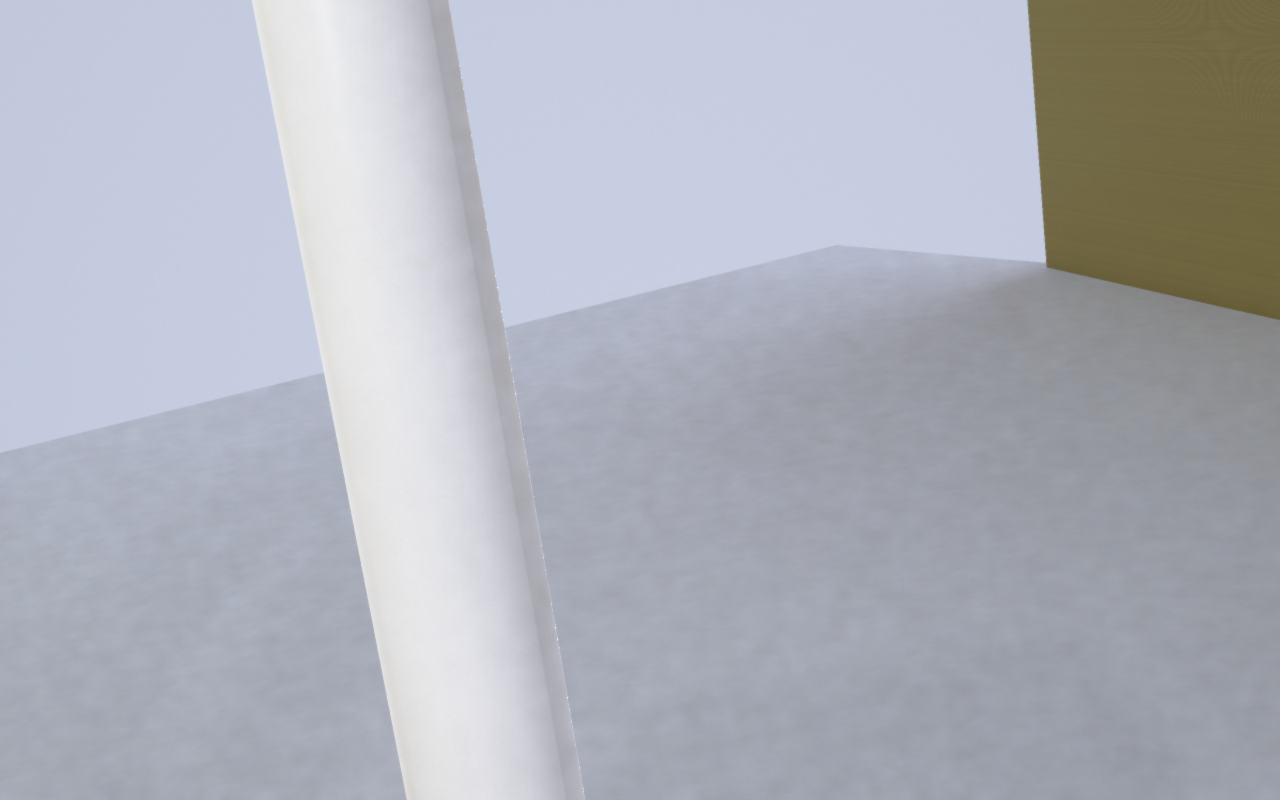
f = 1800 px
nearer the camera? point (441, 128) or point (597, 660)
Point (441, 128).
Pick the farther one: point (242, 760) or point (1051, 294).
Point (1051, 294).
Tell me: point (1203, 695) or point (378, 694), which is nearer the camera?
Point (1203, 695).
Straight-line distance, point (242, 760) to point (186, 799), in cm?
13 centimetres.
